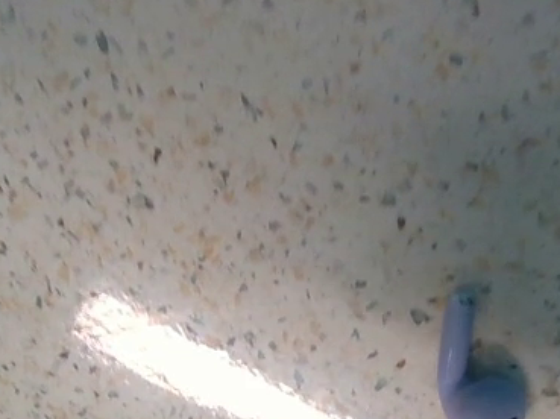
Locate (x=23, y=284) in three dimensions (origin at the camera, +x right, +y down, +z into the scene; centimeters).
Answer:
(-6.8, 2.0, 16.0)

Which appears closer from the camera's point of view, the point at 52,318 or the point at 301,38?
the point at 301,38

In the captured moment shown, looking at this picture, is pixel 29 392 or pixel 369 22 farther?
pixel 29 392

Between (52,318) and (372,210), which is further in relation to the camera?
(52,318)

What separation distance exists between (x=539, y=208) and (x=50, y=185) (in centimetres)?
11.7

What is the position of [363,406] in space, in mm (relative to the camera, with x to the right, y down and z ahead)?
(19, 45, 134)

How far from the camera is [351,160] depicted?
130 mm

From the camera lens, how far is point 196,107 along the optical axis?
140 millimetres

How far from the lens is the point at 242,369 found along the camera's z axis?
143 mm

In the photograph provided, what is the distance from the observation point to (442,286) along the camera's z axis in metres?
0.126

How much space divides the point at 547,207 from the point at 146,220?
0.091 m

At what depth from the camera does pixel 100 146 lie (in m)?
0.149

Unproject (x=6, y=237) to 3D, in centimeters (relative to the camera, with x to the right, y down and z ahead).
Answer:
(-7.2, 0.8, 16.0)

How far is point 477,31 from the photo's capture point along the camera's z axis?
120 mm

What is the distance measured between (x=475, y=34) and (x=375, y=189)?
3.7cm

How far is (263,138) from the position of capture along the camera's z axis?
136mm

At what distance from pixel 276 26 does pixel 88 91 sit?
0.050 meters

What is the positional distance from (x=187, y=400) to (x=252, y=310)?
3.0cm

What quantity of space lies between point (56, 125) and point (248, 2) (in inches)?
2.25

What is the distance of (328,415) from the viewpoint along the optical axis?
13.7cm

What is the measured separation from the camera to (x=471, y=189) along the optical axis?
0.402 feet
